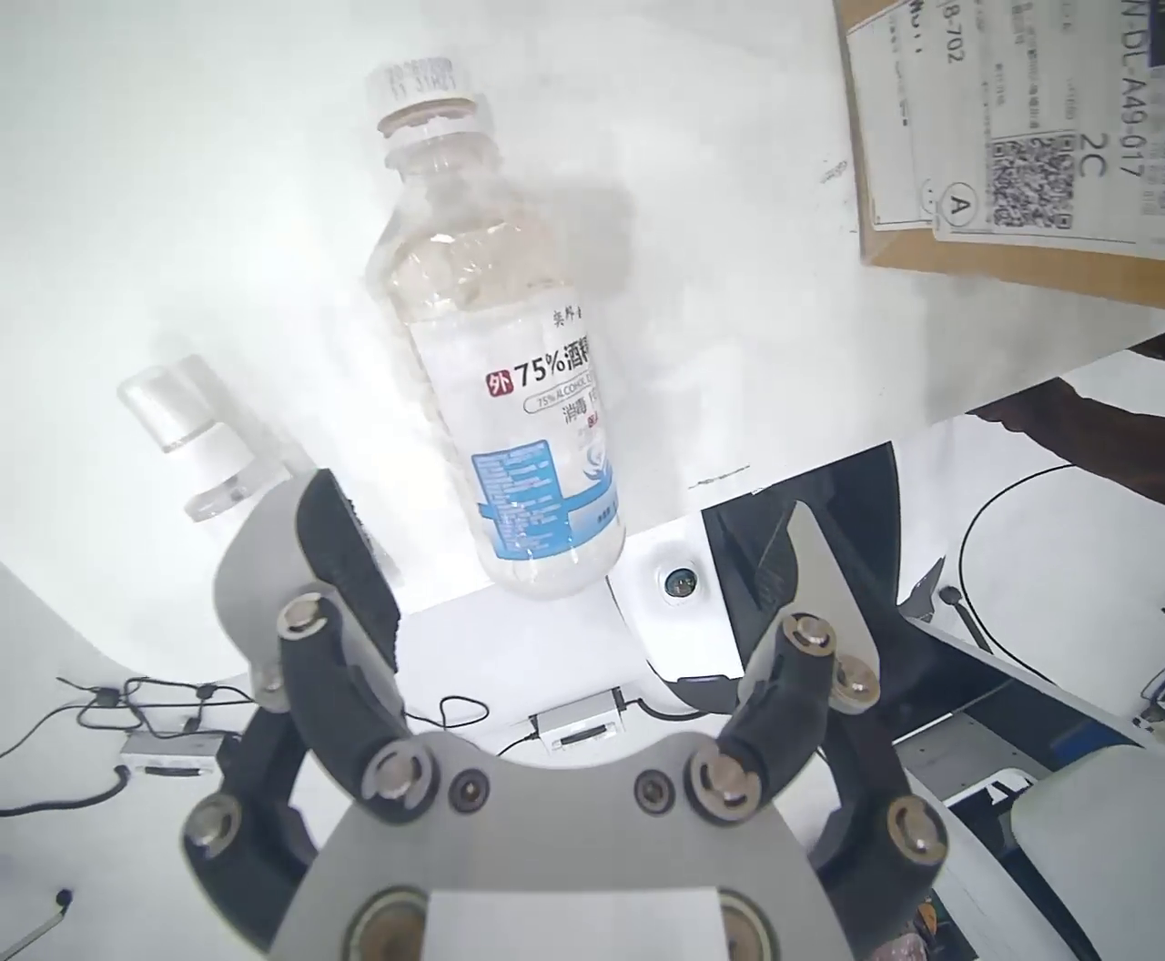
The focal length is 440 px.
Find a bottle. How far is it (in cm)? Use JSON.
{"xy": [467, 268], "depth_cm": 12.2}
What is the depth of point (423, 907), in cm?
4.8
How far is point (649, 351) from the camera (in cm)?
20.3
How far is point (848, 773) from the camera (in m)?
0.07
